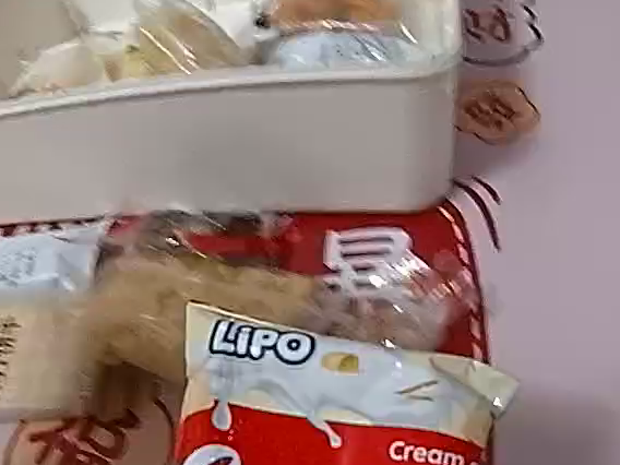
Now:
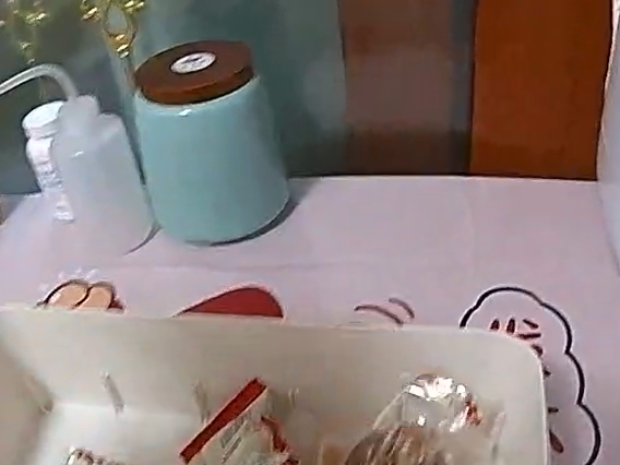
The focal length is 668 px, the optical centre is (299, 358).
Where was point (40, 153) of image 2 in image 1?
out of view
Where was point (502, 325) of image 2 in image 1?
out of view
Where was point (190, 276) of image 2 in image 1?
out of view
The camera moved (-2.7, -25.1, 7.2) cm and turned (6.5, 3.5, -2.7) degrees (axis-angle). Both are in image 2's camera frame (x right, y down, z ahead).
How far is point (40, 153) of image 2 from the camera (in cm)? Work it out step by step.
Same point in image 1: out of view, so can't triangulate
Estimated depth: about 51.1 cm
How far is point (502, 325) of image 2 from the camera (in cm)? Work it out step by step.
Same point in image 1: out of view, so can't triangulate
Estimated depth: about 43.4 cm
